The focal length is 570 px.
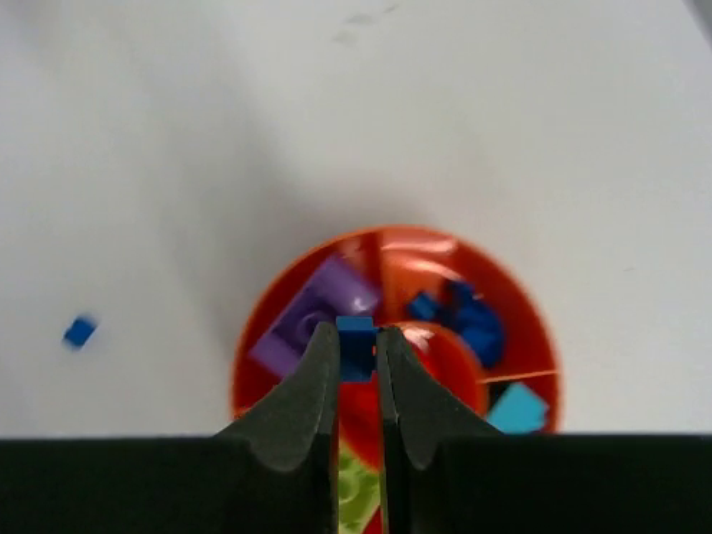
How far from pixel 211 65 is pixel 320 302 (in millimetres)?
189

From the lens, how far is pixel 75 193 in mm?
340

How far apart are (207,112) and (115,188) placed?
7.2cm

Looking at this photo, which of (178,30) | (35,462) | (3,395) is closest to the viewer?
(35,462)

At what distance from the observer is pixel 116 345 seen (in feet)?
1.095

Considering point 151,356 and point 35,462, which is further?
point 151,356

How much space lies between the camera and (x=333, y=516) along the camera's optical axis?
107 millimetres

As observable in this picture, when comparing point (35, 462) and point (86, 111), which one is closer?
point (35, 462)

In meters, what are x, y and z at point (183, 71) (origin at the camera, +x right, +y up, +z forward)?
(-0.108, 0.122, 0.351)

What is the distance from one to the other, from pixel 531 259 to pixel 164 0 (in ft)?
0.933

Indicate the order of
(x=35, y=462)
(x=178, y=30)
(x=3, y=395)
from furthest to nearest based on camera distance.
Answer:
(x=178, y=30) → (x=3, y=395) → (x=35, y=462)

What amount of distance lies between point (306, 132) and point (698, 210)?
26.2 centimetres

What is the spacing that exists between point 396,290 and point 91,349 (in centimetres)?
18.1

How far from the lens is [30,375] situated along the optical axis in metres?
0.329

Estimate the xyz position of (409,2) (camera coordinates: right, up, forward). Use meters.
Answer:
(0.035, 0.174, 0.365)

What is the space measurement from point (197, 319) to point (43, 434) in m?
0.107

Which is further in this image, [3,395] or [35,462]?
[3,395]

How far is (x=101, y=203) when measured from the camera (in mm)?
340

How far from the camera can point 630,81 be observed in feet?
1.213

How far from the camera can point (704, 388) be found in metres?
0.355

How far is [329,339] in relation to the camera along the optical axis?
13.1 centimetres

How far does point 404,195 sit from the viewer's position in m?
0.353

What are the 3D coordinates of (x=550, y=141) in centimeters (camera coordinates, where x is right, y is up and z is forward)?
(12.7, 8.2, 36.2)
